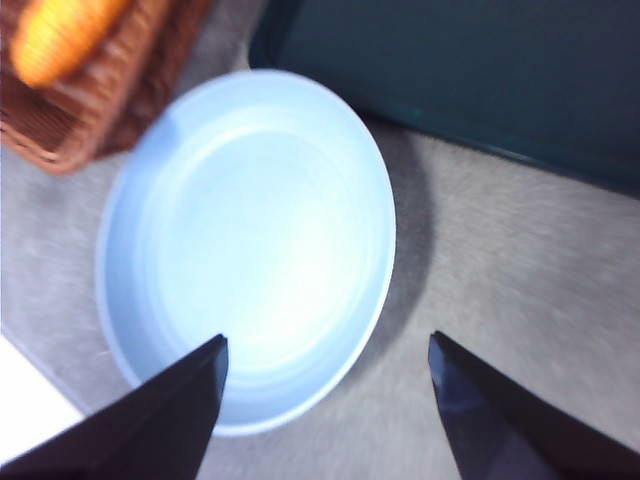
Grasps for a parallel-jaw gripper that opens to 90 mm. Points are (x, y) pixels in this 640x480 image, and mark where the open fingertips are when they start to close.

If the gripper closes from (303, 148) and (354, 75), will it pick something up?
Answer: Yes

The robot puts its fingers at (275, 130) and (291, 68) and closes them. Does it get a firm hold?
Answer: Yes

